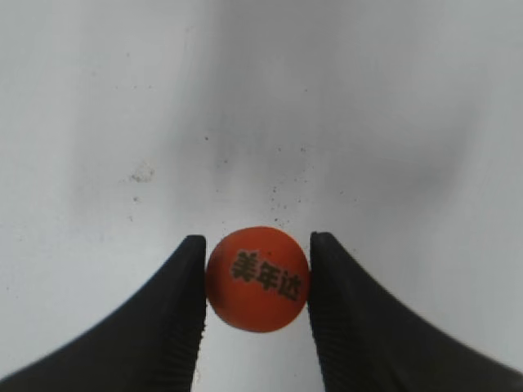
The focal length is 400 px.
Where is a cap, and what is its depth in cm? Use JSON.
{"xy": [257, 278], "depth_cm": 10.4}
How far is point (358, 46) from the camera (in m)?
0.137
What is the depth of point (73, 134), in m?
0.141
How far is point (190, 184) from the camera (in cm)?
14.7
